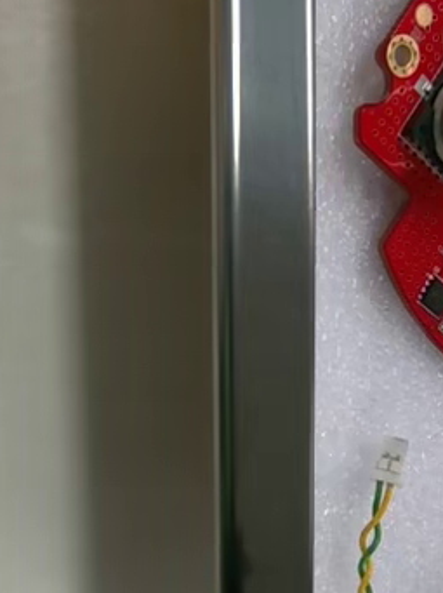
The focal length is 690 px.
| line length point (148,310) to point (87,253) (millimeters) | 14 |
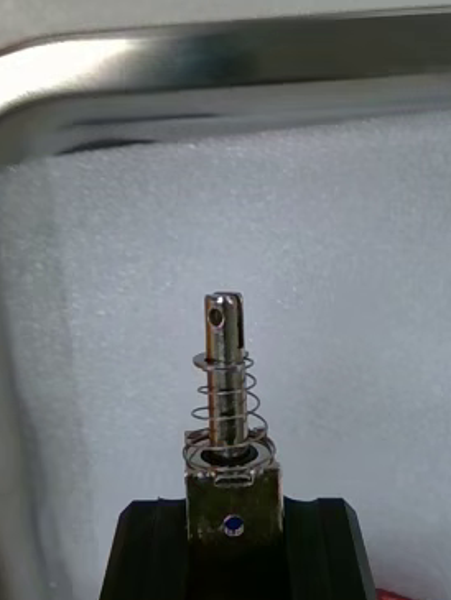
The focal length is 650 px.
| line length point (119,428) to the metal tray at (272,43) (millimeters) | 94 |
